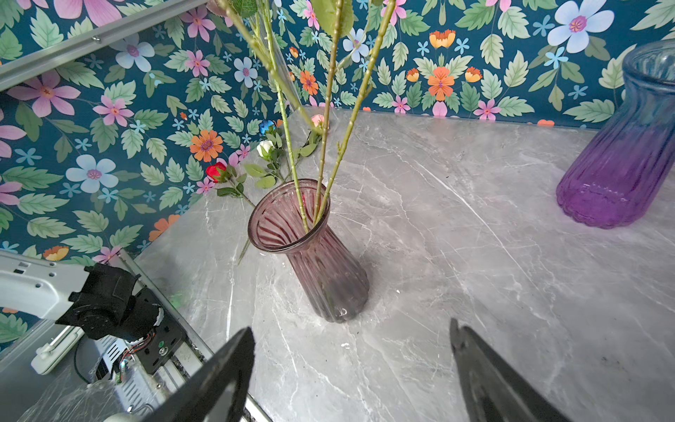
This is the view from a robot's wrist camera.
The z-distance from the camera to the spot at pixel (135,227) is 69.3 centimetres.
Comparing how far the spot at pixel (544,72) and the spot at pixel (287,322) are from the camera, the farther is the spot at pixel (544,72).
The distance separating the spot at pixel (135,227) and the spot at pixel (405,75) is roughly 88.2 centimetres.
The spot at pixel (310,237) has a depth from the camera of 24.7 centimetres.
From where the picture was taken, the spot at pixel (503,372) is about 6.8 centimetres away.
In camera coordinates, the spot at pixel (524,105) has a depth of 54.5 centimetres.
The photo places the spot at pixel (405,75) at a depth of 66.0 centimetres.
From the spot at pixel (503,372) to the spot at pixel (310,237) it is 19.8 centimetres.
